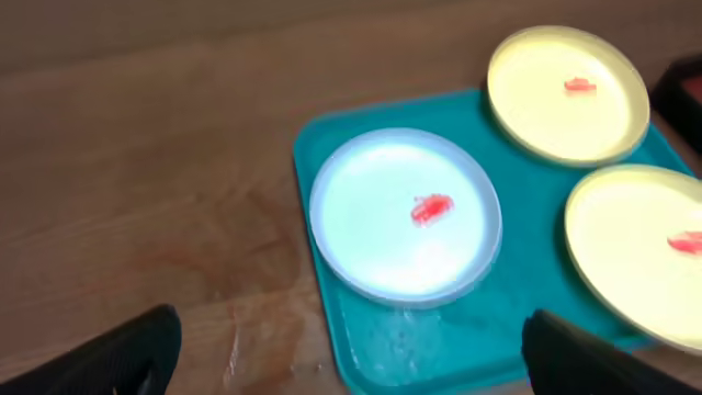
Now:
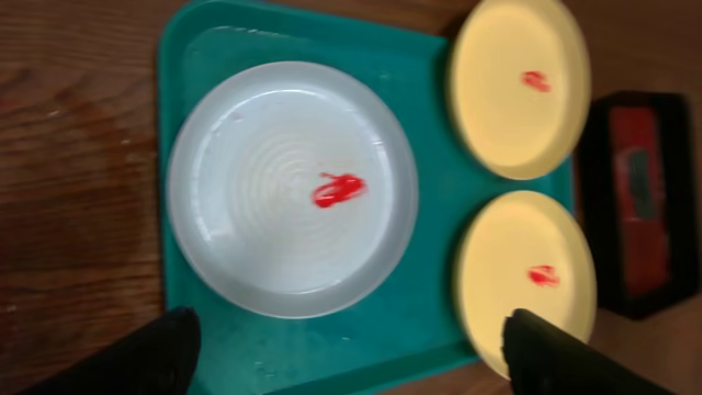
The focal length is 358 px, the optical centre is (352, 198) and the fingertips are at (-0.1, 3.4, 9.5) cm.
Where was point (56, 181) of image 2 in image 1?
[250, 242]
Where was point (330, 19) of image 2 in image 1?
[389, 104]
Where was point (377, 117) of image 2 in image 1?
[442, 149]
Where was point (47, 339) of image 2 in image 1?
[255, 340]
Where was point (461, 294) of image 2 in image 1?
[586, 278]
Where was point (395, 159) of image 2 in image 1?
[468, 174]
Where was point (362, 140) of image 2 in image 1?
[437, 169]
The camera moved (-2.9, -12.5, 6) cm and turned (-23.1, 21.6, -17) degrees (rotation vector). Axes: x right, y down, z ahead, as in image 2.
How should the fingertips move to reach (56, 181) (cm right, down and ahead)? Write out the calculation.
Same point in image 1: (250, 242)
Lens distortion: small
Corrected for the turn = (250, 242) rotated by (23.1, -21.6, 17) degrees = (79, 22)
Disparity in y = 22 - 181 = -159 px
Pixels from centre = 22 - 198 = -176 px
Depth = (focal length * move down - pixels from centre * move ahead) / disparity = (358 * (-12.5) - (-176) * 6) / (-159) = (-4475 - (-1056)) / (-159) = -3419 / (-159) = 21.5 cm
Right of the camera ≈ -18.1 cm
Down from the camera ≈ -1.0 cm
Offset = (right, down, depth) - fingertips = (-18.1, -1.0, 21.5) - (-0.1, 3.4, 9.5) = (-18.0, -4.4, 12.0) cm
Between the fingers? no
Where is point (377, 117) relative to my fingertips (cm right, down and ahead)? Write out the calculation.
Same point in image 1: (442, 149)
Lens distortion: small
Corrected for the turn = (442, 149) rotated by (23.1, -21.6, 17) degrees = (343, 1)
Disparity in y = 1 - 117 = -116 px
Pixels from centre = 1 - 198 = -197 px
Depth = (focal length * move down - pixels from centre * move ahead) / disparity = (358 * (-12.5) - (-197) * 6) / (-116) = (-4475 - (-1182)) / (-116) = -3293 / (-116) = 28.4 cm
Right of the camera = (x - centre x) * depth / focal length = (377 - 352) * 28.4 / 358 = 2.0 cm
Down from the camera = (y - centre y) * depth / focal length = (117 - 198) * 28.4 / 358 = -6.4 cm
Offset = (right, down, depth) - fingertips = (2.0, -6.4, 28.4) - (-0.1, 3.4, 9.5) = (2.1, -9.8, 18.9) cm
Between the fingers? no
